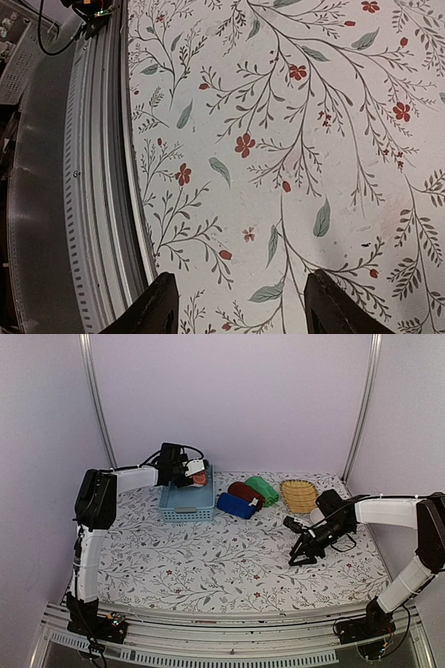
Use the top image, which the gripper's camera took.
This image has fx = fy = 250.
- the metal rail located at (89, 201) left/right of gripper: left
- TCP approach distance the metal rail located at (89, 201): 166 mm
